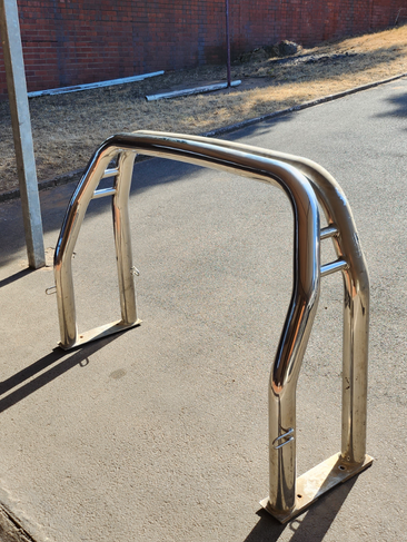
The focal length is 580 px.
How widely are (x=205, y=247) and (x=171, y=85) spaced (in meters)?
7.42

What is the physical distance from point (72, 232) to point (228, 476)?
1.22 meters

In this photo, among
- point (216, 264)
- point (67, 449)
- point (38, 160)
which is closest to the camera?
point (67, 449)

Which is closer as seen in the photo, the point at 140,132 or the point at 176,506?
the point at 176,506

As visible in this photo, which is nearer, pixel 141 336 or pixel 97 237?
pixel 141 336

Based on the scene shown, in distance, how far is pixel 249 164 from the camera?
1659 millimetres

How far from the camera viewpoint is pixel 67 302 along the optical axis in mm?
2700

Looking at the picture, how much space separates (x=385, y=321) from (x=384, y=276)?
49cm

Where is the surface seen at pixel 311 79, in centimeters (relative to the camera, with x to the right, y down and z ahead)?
(190, -334, 976)

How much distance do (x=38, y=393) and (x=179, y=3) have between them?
11.1 m

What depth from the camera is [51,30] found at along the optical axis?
9790 millimetres

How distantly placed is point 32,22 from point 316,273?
956 cm

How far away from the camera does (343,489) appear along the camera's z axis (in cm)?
188

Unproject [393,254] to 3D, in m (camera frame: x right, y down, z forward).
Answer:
(1.15, -0.10, 3.47)

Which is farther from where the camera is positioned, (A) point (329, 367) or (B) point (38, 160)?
(B) point (38, 160)

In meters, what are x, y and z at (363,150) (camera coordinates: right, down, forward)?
(1.59, -1.19, 5.59)

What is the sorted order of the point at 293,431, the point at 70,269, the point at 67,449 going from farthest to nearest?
the point at 70,269
the point at 67,449
the point at 293,431

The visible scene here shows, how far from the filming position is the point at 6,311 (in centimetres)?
317

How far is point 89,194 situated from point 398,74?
8361 millimetres

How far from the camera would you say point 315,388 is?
2383 millimetres

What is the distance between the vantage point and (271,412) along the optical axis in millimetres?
1632

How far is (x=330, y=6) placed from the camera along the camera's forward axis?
15.3 metres

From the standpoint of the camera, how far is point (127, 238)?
107 inches
